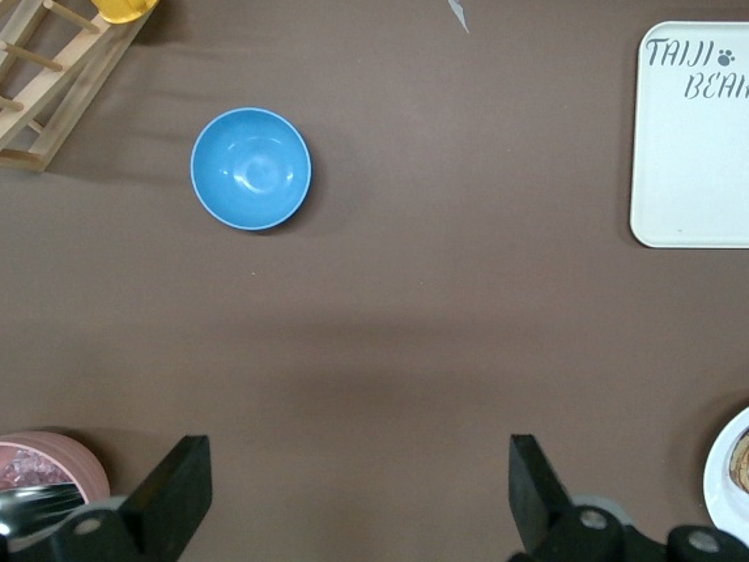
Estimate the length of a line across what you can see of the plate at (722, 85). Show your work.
Physical size ≈ 26.8 cm
Edges: (718, 22), (718, 247)
Size in the image = 247 - 22 = 225 px
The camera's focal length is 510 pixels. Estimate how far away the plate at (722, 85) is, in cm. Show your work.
Distance = focal length × physical size / size in the image = 510 × 26.8 / 225 = 60.7 cm
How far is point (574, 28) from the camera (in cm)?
59.8
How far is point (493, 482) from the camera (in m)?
0.65
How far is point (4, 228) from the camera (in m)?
0.62
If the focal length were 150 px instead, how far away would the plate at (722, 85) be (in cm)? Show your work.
Distance = focal length × physical size / size in the image = 150 × 26.8 / 225 = 17.9 cm
